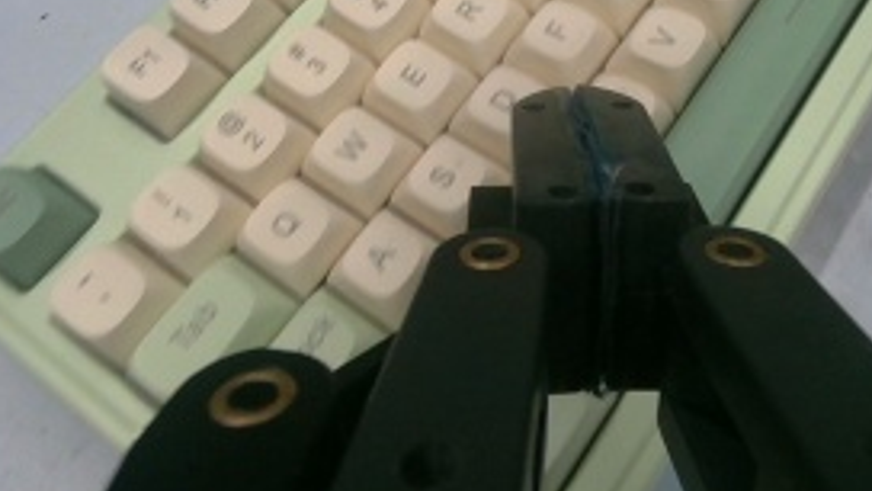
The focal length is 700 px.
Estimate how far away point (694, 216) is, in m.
0.087
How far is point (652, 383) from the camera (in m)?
0.088
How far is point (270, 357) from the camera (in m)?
0.066
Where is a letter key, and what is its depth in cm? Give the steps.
Pixel: (476, 27)
Edges: (441, 1), (506, 43)
Size in pixels = sqrt((506 - 441)^2 + (43 - 1)^2) = 77 px
Physical size ≈ 1.6 cm
Distance = focal length * physical size / size in pixels = 700 * 1.6 / 77 = 14.5 cm
